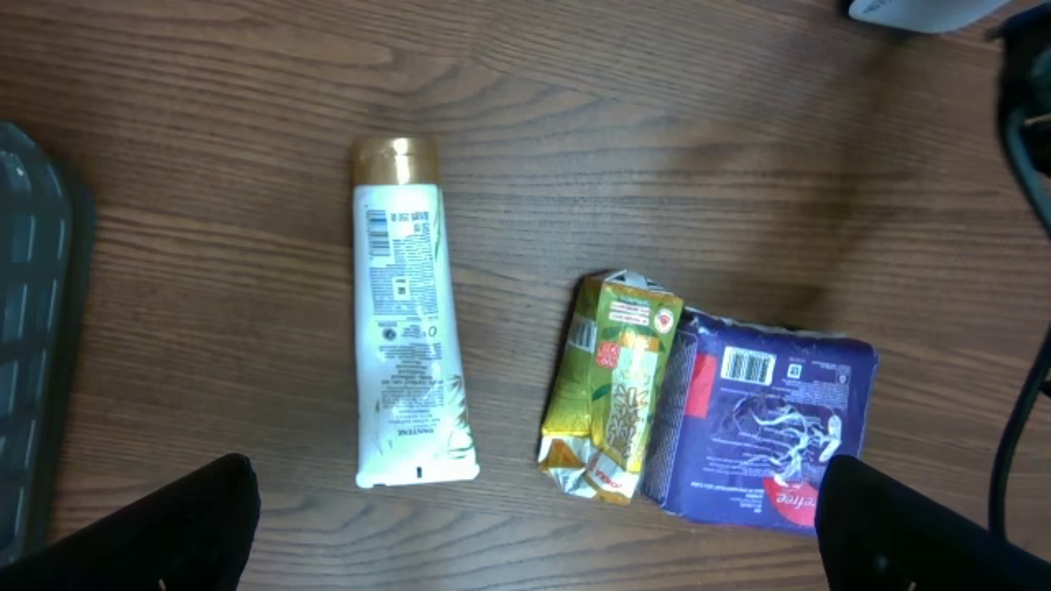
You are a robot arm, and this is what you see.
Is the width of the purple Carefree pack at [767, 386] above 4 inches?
yes
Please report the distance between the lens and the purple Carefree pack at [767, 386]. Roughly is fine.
12 inches
